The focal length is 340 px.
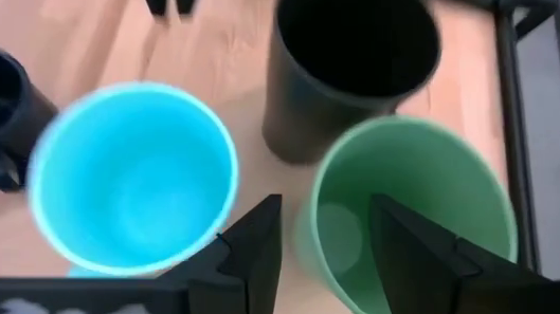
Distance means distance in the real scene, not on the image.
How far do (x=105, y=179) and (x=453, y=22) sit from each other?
0.534m

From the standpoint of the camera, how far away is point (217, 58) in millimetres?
438

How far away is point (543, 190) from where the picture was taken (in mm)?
1442

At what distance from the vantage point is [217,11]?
45.8 cm

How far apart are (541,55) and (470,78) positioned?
162.6 centimetres

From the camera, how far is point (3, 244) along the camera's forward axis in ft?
1.138

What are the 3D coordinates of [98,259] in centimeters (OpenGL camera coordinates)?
(-7.7, -4.4, -14.9)

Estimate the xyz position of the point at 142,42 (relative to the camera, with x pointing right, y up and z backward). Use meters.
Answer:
(-0.172, 0.143, -0.428)

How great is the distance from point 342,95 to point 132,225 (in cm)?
16.6

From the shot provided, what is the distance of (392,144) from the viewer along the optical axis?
0.160m

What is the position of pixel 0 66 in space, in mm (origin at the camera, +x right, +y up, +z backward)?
(-257, 84, -319)

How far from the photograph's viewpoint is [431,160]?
16.2 cm

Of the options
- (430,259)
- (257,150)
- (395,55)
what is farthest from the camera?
(257,150)

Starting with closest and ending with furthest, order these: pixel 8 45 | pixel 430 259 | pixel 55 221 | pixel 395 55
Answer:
1. pixel 430 259
2. pixel 55 221
3. pixel 395 55
4. pixel 8 45

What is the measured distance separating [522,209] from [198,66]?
1.475 ft

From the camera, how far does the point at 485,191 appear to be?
150mm

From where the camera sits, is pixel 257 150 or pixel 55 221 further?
pixel 257 150

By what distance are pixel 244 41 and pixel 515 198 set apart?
411 millimetres

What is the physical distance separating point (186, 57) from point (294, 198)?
0.270 m

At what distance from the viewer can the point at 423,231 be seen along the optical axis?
0.076m

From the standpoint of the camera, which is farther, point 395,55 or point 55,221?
point 395,55

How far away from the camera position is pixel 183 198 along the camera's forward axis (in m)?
0.236

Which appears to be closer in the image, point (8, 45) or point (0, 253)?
point (0, 253)
